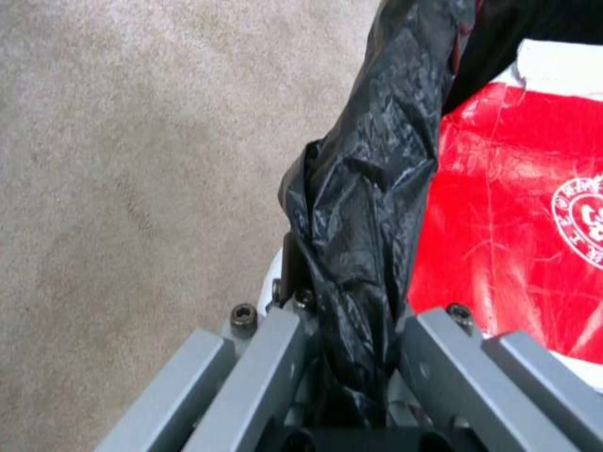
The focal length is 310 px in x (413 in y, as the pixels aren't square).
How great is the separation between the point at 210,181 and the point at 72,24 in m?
0.291

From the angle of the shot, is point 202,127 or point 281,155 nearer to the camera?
point 202,127

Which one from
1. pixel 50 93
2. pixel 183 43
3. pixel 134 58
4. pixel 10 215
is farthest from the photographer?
pixel 183 43

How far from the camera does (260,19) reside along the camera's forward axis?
668mm

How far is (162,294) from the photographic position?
43.4 cm

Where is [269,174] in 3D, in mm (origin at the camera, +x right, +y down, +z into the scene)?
(-59, -70, 562)

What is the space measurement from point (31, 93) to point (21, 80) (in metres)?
0.020

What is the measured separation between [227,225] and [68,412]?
269mm

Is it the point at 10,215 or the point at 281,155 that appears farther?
the point at 281,155

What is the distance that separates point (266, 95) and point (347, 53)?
272 millimetres

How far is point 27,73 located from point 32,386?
33.2 cm

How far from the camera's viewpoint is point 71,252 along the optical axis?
1.314 feet

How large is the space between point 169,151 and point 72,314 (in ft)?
0.720

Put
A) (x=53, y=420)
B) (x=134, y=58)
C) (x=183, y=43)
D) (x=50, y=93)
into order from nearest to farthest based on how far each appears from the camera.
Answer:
(x=53, y=420), (x=50, y=93), (x=134, y=58), (x=183, y=43)

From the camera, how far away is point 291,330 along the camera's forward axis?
0.085 m

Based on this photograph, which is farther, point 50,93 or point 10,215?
point 50,93

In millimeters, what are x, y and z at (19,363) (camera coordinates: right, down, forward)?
(-326, 120, 351)

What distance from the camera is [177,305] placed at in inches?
17.25

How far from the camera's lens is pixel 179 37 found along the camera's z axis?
56.3 cm

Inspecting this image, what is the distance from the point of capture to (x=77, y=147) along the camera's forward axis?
43.9cm

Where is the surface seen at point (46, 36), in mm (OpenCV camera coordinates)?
(-394, -219, 469)

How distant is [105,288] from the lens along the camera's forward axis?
1.329ft

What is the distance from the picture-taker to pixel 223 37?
60.7cm
